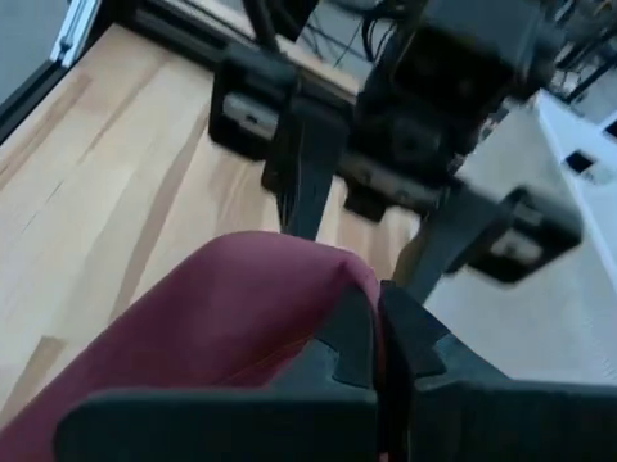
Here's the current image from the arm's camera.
What is the direct line distance between the spot at pixel [325, 366] and the spot at pixel [270, 443], in inches? Leave out the unit. 1.2
how about the spot at pixel [325, 366], is it farther than 1.7 in from the camera
Return a boolean. True
What depth would a depth sensor at the camera report for the spot at pixel [79, 298], in inches? Leave out the unit. 12.2
Which sits closer to the camera, the spot at pixel [559, 322] or the spot at pixel [270, 443], in this frame? spot at pixel [270, 443]
Find the distance between the spot at pixel [518, 294] and the camera. I need it in inches. Leave out the unit. 13.1
distance from camera to the spot at pixel [526, 344], in inches? Leave out the unit. 12.1
